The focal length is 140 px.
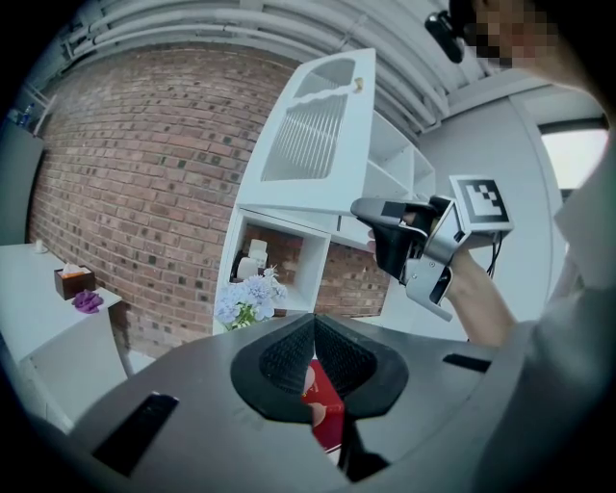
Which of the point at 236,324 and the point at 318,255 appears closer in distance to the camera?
the point at 236,324

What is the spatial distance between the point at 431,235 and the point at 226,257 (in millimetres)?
404

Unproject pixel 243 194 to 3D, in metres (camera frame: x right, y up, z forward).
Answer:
(-0.168, 0.123, 0.332)

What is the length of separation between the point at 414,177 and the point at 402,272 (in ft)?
3.330

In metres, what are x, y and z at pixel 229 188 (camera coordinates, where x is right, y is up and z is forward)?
(-0.371, 0.253, 0.592)

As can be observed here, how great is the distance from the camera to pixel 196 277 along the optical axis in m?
0.554

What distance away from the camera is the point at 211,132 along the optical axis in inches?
20.78

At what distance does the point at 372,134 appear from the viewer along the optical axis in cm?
64.5

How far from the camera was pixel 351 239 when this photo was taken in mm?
495

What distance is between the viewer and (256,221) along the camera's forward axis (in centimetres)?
45.6

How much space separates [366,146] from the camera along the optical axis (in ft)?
0.656

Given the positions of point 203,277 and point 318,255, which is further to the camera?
point 203,277

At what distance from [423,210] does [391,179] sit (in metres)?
0.536

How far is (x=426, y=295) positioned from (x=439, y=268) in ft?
0.100

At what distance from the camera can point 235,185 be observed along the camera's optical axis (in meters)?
0.601

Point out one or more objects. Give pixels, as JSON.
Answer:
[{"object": "door", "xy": [317, 134]}]

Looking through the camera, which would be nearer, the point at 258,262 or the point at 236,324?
the point at 236,324

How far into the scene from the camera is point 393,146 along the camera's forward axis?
68.4 centimetres
